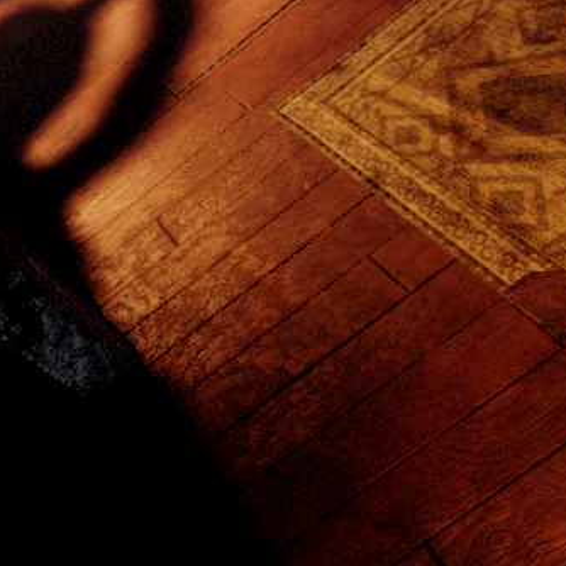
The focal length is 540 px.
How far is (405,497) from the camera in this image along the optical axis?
5.83 ft

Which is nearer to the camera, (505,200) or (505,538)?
(505,538)

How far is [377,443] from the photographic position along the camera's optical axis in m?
1.91

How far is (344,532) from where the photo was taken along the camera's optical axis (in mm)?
1751

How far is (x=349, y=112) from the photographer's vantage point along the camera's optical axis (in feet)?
9.35

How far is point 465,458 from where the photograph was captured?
1.81m

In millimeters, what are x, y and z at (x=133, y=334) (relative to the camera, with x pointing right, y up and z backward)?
(-712, -247, -2481)

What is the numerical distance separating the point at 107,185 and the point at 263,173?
976 mm

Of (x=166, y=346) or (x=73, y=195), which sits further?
(x=73, y=195)

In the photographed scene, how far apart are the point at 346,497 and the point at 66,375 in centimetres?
122

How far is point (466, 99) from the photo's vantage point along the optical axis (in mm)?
2675

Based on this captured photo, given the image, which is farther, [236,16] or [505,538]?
[236,16]

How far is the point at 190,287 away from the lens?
100 inches

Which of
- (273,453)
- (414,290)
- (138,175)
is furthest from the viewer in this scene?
(138,175)

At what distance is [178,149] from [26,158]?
124 centimetres

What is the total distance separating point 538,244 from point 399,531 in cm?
113

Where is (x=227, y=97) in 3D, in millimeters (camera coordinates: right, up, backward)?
(-341, 1013, -3268)

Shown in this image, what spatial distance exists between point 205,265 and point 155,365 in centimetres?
55

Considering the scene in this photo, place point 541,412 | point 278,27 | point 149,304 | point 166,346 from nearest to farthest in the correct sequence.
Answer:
1. point 541,412
2. point 166,346
3. point 149,304
4. point 278,27

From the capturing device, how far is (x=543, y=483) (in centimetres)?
172

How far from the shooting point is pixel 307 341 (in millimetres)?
2214

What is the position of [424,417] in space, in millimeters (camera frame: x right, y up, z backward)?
(472, -474, -1921)

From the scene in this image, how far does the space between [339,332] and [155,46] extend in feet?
8.62
